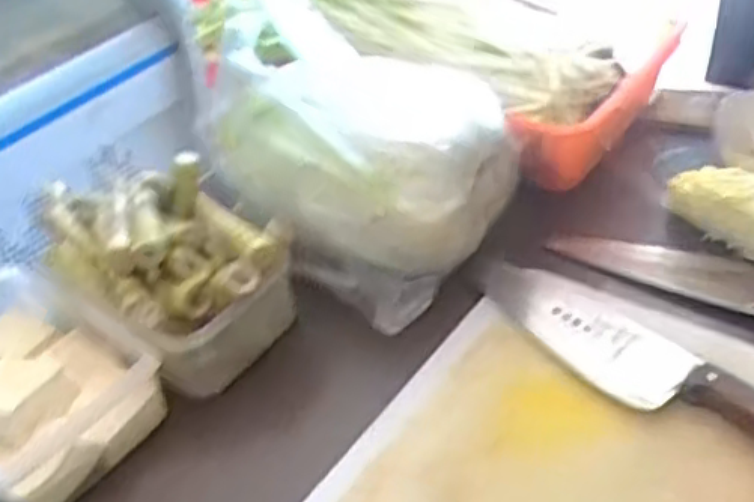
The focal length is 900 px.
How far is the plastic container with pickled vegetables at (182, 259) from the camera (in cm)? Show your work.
Edges: (53, 182), (250, 364)
Physical span ≈ 20.4 cm
Apparent span = √((250 − 53)² + (364 − 182)²) = 268 px
Distance = focal length × physical span / apparent span = 900 × 20.4 / 268 = 68.5 cm
